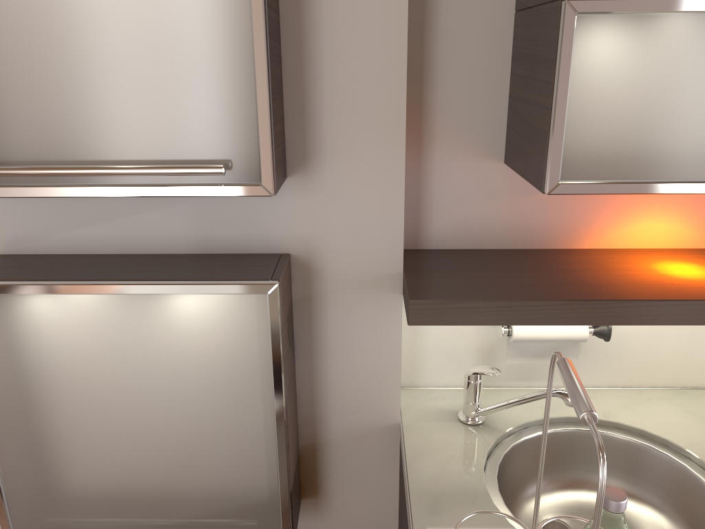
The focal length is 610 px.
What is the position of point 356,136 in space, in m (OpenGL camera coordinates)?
(0.01, 0.24, -1.14)

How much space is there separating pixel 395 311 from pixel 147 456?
22.2 inches

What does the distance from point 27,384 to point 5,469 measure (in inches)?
8.1

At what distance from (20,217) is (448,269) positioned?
33.6 inches

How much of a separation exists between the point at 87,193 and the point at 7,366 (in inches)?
15.2

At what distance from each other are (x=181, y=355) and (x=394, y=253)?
1.48 feet

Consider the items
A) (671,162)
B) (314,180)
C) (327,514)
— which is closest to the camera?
(671,162)

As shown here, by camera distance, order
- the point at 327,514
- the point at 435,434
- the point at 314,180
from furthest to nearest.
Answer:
the point at 327,514
the point at 435,434
the point at 314,180

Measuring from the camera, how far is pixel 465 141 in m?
1.29

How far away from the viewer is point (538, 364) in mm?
1454

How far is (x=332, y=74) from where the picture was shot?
1104 millimetres

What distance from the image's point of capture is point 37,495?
1.23 meters

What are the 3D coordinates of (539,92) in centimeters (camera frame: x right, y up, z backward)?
(32, 29, -104)

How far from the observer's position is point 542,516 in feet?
4.23

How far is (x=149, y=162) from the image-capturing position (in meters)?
1.00

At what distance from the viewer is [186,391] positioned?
45.0 inches

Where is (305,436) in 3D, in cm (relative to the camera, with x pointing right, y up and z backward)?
(-10, -38, -136)

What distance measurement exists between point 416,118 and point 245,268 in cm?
48

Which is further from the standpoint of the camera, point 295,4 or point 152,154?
point 295,4

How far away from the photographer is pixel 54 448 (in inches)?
46.8

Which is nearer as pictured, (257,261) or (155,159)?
(155,159)

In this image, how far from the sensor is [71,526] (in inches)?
49.2

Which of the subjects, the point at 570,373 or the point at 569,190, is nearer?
the point at 570,373
